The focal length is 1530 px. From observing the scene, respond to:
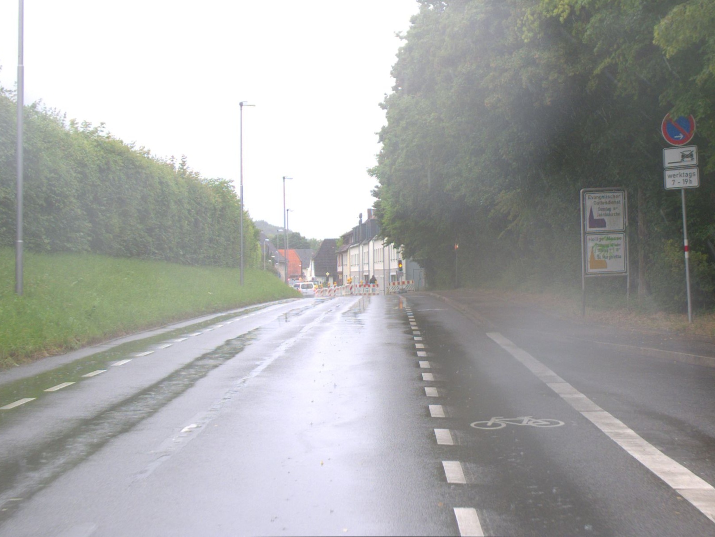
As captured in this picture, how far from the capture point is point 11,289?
2490 cm

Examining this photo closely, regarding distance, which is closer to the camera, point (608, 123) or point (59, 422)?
point (59, 422)

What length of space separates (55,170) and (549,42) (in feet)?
42.8

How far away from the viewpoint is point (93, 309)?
27.6 m

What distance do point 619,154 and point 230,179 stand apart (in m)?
48.3

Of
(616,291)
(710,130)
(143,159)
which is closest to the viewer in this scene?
(710,130)

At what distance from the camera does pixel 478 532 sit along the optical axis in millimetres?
8286

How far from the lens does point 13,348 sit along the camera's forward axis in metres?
20.2

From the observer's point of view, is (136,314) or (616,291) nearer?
(136,314)

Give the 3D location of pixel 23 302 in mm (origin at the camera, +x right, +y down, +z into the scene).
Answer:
(-5197, 529, 23878)

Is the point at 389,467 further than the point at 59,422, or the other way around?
the point at 59,422

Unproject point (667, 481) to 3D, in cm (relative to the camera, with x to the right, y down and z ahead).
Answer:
(199, 136, 984)

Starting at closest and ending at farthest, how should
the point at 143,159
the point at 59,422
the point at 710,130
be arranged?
the point at 59,422
the point at 710,130
the point at 143,159

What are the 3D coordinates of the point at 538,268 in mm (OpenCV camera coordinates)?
(6180, 14, 52329)

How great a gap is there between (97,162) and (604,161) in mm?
14538

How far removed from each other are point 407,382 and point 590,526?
9.00 metres

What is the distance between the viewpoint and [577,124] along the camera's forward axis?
1166 inches

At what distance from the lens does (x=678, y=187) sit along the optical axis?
81.7ft

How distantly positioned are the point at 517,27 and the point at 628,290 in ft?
20.9

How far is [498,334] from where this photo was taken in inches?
1044

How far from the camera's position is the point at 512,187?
42257mm

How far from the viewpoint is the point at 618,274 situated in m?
28.9

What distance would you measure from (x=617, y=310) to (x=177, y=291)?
1297 centimetres
